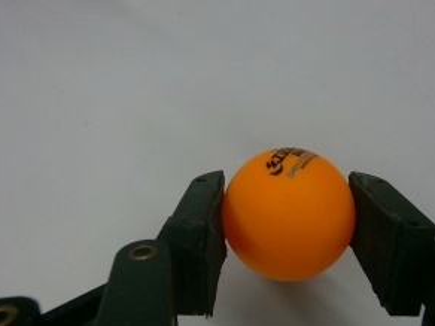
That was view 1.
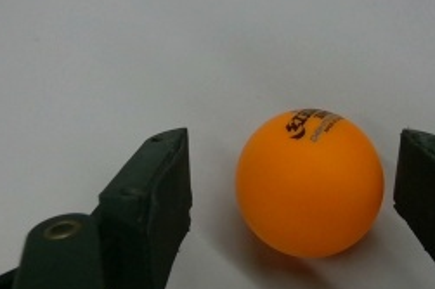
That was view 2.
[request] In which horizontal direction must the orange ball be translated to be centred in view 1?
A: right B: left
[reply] B
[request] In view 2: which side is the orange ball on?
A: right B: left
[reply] A
